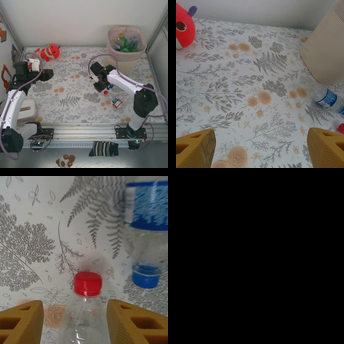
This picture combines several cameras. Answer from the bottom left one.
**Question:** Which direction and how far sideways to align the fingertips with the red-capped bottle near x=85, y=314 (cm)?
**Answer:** Best guess: 1.6 cm right.

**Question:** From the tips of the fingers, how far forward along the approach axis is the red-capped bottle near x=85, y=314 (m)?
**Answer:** Roughly 0.087 m ahead of the tips.

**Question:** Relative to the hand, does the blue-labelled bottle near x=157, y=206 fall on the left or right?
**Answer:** Confirmed: right.

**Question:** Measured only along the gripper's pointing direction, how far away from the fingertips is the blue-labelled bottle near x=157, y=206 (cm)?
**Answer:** I'd say 6.5 cm.

